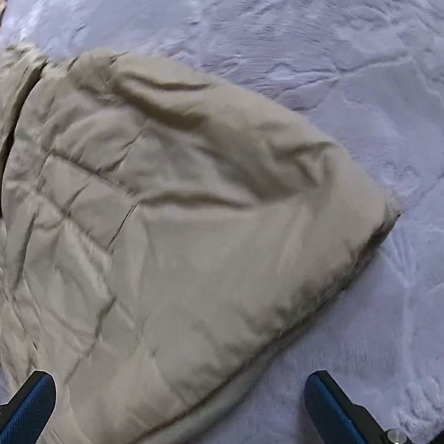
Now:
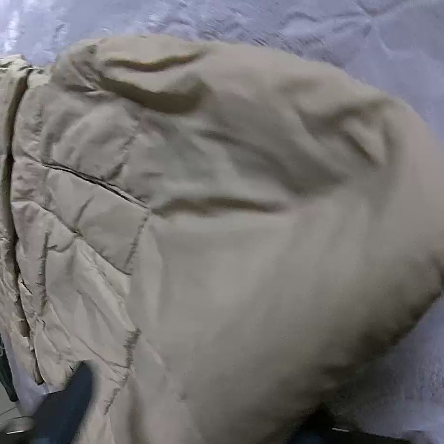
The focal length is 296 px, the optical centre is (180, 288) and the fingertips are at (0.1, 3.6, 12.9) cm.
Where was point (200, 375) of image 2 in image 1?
[173, 331]
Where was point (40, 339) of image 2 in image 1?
[7, 315]
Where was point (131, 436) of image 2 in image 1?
[93, 400]
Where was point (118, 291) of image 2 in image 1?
[98, 266]
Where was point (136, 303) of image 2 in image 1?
[116, 275]
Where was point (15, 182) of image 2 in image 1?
[10, 163]
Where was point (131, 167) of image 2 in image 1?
[127, 164]
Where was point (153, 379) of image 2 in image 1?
[123, 342]
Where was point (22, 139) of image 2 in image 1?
[26, 124]
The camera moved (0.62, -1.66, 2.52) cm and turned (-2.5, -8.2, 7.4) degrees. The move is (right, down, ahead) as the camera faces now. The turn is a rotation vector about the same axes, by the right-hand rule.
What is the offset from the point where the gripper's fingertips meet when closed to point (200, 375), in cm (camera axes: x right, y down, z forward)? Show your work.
Match in image 1: (173, 331)
Lens distortion: small
With the camera's turn undone = (173, 331) rotated by (2.5, 8.2, -7.4) degrees = (220, 316)
Disparity in y = 316 - 375 = -59 px
Pixels from centre = 316 - 288 = 28 px
Depth = (focal length × move down - pixels from centre × move ahead) / disparity = (296 × (-1.66) - 28 × 2.52) / (-59) = (-491.36 - 70.56) / (-59) = -561.92 / (-59) = 9.5 cm
Right of the camera = (x - centre x) × depth / focal length = (200 - 180) × 9.5 / 296 = 0.6 cm
Down from the camera = (y - centre y) × depth / focal length = (375 - 288) × 9.5 / 296 = 2.8 cm
From the fingertips = (right, down, depth) - fingertips = (0.6, 2.8, 9.5) - (0.1, 3.6, 12.9) = (0.5, -0.8, -3.4) cm
If I closed now, would that point be between the fingertips? maybe
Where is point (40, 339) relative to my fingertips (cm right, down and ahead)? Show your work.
Match in image 1: (7, 315)
Lens distortion: too large to triangulate
Estimated depth ≈ 30.3 cm
Right of the camera ≈ -15.7 cm
Down from the camera ≈ 5.7 cm
From the fingertips = (right, down, depth) - fingertips = (-15.7, 5.7, 30.3) - (0.1, 3.6, 12.9) = (-15.8, 2.1, 17.4) cm
If I closed now, would that point be between the fingertips? no
